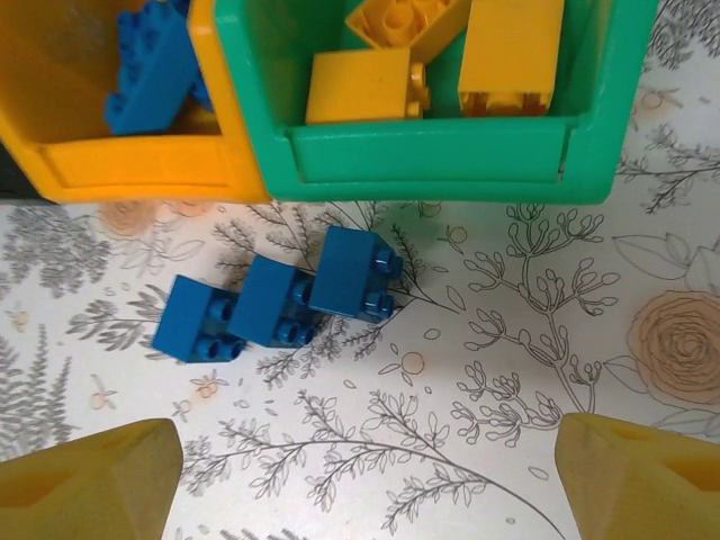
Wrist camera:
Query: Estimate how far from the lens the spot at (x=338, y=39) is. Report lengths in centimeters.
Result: 20.0 centimeters
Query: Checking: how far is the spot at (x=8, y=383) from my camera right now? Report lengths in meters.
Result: 0.236 meters
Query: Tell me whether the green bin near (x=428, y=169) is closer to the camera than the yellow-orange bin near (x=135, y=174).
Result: Yes
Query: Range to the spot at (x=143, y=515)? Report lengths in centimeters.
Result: 7.9 centimeters
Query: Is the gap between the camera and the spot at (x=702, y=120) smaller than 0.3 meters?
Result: Yes
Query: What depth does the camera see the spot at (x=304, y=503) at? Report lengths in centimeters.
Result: 17.8 centimeters
